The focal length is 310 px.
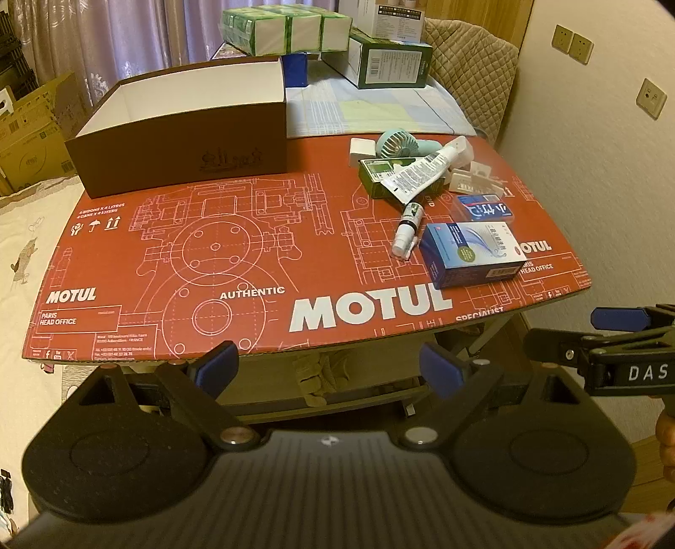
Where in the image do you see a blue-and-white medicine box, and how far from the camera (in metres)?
(472, 253), 0.311 metres

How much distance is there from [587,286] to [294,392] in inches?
23.55

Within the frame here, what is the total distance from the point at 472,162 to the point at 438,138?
151mm

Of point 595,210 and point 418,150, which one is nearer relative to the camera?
point 418,150

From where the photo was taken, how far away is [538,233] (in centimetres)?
39.6

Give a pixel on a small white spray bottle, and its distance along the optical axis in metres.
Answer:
(406, 230), 0.349 metres

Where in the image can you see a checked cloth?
(379,110)

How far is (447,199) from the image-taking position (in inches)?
16.62

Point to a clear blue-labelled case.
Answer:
(484, 208)

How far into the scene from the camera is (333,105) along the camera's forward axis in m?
0.577

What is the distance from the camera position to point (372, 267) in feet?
1.107

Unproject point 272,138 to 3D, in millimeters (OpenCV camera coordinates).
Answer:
(-77, -173, 382)

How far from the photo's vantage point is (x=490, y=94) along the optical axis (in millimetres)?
838

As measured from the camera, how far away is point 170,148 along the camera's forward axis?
1.167 ft

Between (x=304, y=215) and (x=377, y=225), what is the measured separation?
8.9 centimetres

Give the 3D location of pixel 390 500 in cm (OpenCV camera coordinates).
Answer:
(1.0, 3.9, 4.3)

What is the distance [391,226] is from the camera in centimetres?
38.0

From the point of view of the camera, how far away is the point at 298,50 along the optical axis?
0.557 meters

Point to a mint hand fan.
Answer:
(399, 145)

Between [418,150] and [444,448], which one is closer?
[444,448]

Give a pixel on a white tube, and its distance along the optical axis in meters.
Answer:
(422, 173), 0.396 meters

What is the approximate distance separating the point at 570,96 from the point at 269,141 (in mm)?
917

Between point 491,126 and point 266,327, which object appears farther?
point 491,126
